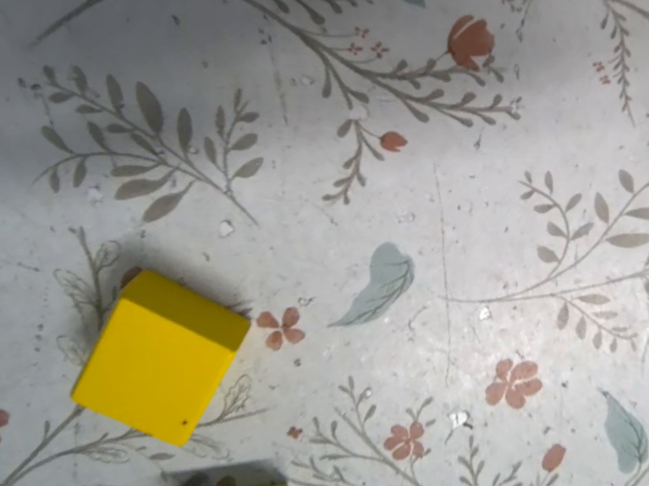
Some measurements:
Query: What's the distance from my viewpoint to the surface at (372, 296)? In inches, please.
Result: around 6.4 inches
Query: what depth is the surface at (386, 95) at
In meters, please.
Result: around 0.143 meters
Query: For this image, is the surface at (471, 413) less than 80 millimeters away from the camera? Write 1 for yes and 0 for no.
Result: 0
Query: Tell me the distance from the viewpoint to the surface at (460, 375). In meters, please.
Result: around 0.168 meters
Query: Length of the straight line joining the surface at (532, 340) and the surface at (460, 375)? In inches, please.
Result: around 0.9 inches
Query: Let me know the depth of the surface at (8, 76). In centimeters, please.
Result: around 15.5 centimeters
